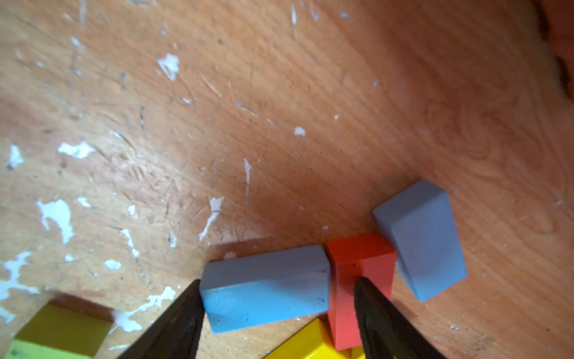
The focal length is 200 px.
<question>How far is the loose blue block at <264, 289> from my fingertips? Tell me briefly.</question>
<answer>The fingertips are 1.1 centimeters from the loose blue block at <264, 289>.</answer>
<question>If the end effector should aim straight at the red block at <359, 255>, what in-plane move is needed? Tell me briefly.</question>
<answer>3.5 centimeters right and 1.6 centimeters up, roughly.</answer>
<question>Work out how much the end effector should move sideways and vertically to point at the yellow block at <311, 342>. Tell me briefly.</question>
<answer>Move 1.7 centimeters right and 4.3 centimeters down to align with the yellow block at <311, 342>.</answer>
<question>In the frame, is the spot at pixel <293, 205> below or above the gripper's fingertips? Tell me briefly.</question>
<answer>In the frame, the spot at pixel <293, 205> is above the gripper's fingertips.</answer>
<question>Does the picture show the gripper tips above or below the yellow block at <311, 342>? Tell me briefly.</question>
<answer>The gripper tips appear above the yellow block at <311, 342> in the picture.</answer>
